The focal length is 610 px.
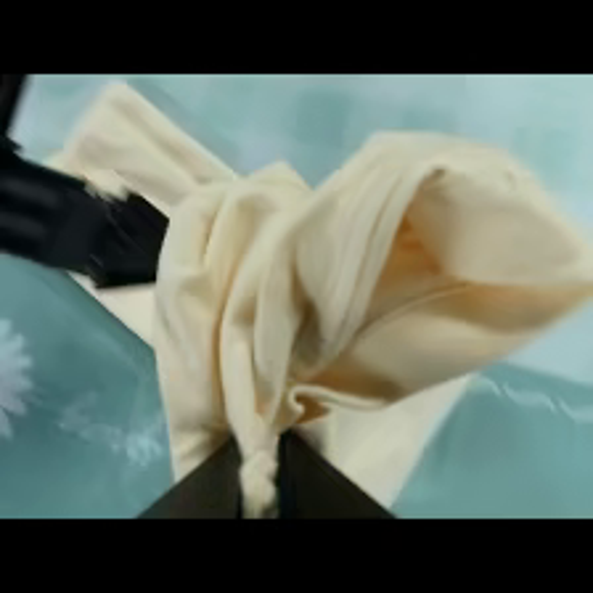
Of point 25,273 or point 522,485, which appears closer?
point 522,485

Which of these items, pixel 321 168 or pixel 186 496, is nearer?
pixel 186 496

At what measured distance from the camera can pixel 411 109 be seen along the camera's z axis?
0.444 m

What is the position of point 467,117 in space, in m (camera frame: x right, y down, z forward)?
(0.149, -0.150, 0.432)

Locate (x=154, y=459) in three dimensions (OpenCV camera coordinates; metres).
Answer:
(-0.083, 0.105, 0.490)

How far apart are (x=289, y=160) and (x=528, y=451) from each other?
0.272 meters

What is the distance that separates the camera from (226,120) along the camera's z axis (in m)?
0.488

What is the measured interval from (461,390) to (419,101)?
21.1 centimetres

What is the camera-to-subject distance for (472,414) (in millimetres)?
421

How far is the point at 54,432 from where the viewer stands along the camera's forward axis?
0.521m

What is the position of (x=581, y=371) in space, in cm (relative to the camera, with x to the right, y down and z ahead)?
(21.4, 2.8, 40.2)

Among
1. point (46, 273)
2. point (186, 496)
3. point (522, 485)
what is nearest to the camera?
point (186, 496)

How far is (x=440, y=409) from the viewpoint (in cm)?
42.6

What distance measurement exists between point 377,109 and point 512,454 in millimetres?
264

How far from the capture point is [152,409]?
493 millimetres

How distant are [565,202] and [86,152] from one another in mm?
375

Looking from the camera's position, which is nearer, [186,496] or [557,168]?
[186,496]

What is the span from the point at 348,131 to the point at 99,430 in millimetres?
312

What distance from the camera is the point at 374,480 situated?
0.430 metres

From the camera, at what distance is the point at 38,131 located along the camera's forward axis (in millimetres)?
546

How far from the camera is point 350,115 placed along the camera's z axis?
0.457 metres

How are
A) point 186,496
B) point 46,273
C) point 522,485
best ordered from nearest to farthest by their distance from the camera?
point 186,496 → point 522,485 → point 46,273

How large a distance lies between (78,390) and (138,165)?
196mm
